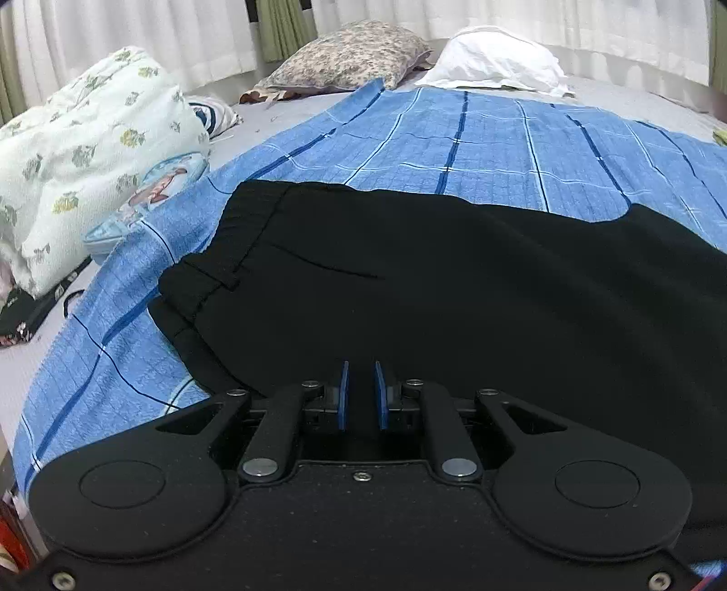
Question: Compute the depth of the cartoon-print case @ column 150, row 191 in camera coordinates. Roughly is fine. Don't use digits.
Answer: thirty-three centimetres

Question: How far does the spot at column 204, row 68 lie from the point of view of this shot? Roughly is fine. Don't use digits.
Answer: one hundred twelve centimetres

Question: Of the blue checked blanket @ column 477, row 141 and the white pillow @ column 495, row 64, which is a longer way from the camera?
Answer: the white pillow

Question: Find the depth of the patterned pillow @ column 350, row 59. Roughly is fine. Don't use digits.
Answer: eighty-seven centimetres

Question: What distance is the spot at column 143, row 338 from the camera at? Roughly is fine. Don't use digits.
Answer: twenty-two centimetres

